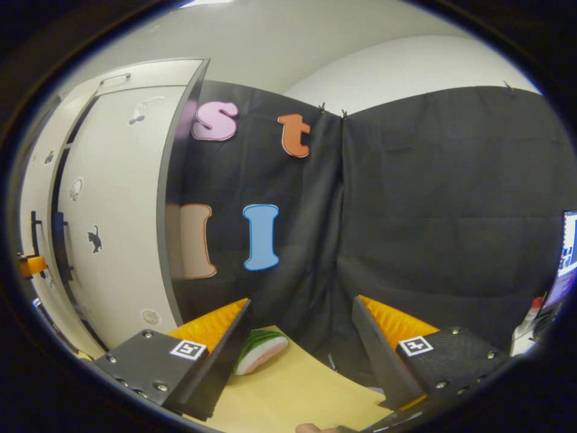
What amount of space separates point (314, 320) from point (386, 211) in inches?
31.57

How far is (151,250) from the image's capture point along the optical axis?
279mm

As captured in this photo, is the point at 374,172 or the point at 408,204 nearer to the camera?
the point at 408,204

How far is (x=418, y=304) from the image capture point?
1.992 ft

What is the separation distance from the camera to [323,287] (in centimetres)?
98.5

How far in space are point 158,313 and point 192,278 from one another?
39.4 centimetres

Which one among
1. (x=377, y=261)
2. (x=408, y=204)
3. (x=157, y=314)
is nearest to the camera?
(x=157, y=314)

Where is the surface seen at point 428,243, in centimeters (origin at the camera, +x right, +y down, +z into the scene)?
(56.5, 12.4, 62.5)

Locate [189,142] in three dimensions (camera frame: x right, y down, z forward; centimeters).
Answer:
(-38.8, -32.8, 62.9)

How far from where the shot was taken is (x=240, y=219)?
0.76 metres

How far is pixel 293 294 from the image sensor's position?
2.995ft

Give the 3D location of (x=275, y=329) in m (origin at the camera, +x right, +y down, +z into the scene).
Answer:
(-0.073, 0.642, 0.810)

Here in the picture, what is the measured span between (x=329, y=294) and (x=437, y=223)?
0.73 m

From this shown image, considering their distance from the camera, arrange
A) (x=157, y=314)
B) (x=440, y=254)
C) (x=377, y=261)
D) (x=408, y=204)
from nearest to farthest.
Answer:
(x=157, y=314) → (x=440, y=254) → (x=408, y=204) → (x=377, y=261)

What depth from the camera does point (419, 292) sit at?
616 millimetres

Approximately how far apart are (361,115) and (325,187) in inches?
21.68

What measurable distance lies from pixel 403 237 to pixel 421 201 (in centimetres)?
19.5

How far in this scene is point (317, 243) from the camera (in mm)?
934

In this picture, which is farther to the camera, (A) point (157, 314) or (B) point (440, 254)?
(B) point (440, 254)

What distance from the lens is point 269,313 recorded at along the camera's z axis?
0.85m

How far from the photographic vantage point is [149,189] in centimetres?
28.1

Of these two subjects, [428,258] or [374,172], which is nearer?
[428,258]

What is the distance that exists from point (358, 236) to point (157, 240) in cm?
85.1
